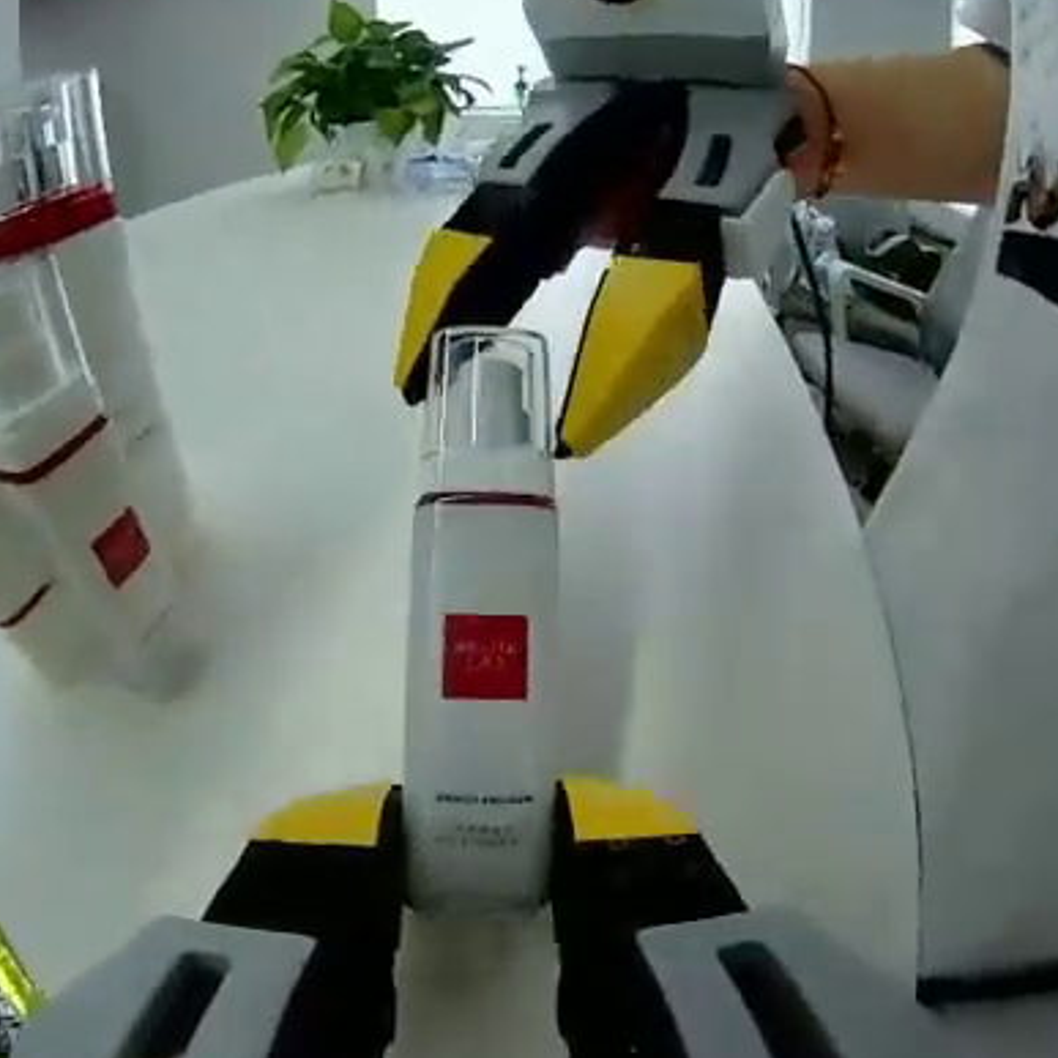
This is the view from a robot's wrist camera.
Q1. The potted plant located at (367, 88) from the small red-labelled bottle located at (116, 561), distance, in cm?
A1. Just about 100.5 centimeters.

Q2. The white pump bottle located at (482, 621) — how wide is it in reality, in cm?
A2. Just about 2.7 centimeters.

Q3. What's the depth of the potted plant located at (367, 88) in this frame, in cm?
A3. 78.2 centimeters or so.

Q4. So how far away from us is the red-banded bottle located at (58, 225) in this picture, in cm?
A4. I'd say 10.7 centimeters.

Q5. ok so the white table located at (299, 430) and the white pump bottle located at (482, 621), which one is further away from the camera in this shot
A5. The white table lies farther out.

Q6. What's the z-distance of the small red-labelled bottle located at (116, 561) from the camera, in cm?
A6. I'd estimate 11.7 centimeters.

